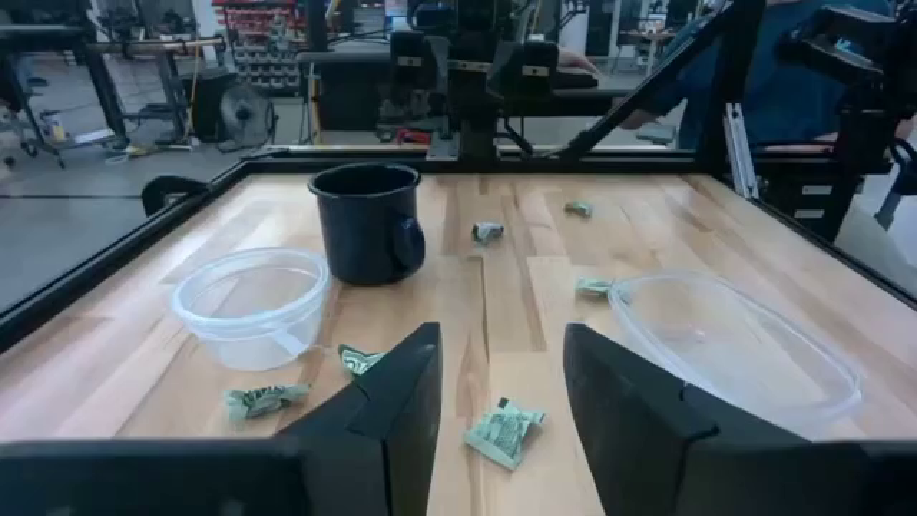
### In OpenGL-style texture coordinates with v = 0 at the bottom of the image, which has the greater v, the packet located at x=505, y=429 or the mug? Format: JSON
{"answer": "the mug"}

### If you reflected this image in a mirror held along its side edge, would the reflection show the packet located at x=505, y=429 to the right or left of the mug? Format: JSON
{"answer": "left"}

### Which statement about distance from the camera is false: the mug is nearer or the packet located at x=505, y=429 is nearer? Format: JSON
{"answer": "the mug is nearer"}

### Would the packet located at x=505, y=429 need a longer hook than the mug to pull it in to the camera? Format: JSON
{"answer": "no"}

### Tap the packet located at x=505, y=429 on its side farthest from the mug. Does it scoot right or left as the camera sees it? Format: JSON
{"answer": "left"}

